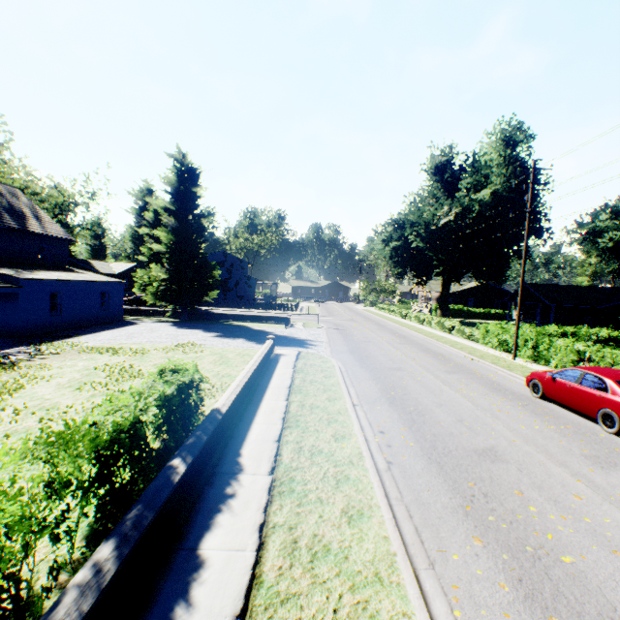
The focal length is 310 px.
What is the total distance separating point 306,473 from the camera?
6211 millimetres

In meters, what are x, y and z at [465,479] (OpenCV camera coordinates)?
(3.26, 3.54, 6.50)

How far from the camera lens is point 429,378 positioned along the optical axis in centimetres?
1417

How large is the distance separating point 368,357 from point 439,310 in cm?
3111

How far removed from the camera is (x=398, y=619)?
3523mm

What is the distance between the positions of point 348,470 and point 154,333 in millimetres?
19427

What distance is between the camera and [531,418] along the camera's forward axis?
9984mm

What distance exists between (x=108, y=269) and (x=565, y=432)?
65642 mm

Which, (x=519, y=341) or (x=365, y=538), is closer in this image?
(x=365, y=538)

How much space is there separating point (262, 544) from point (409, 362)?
14055 millimetres

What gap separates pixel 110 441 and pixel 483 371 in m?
16.8

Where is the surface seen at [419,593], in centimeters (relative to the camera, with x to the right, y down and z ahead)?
(136, 352, 385)

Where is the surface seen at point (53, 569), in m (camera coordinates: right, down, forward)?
(-2.93, 2.97, 3.55)

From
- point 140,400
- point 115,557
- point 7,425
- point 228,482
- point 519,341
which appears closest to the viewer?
point 115,557

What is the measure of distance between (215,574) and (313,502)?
1.91 metres

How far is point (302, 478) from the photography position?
238 inches

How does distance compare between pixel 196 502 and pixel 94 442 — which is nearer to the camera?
pixel 94 442

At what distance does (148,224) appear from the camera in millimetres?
45094

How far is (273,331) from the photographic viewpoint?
25.9m

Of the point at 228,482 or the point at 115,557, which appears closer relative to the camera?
the point at 115,557

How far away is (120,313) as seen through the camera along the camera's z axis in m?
28.0

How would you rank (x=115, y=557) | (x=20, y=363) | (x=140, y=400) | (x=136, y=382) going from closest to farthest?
(x=115, y=557)
(x=140, y=400)
(x=136, y=382)
(x=20, y=363)

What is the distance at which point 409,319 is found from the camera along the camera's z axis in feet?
139
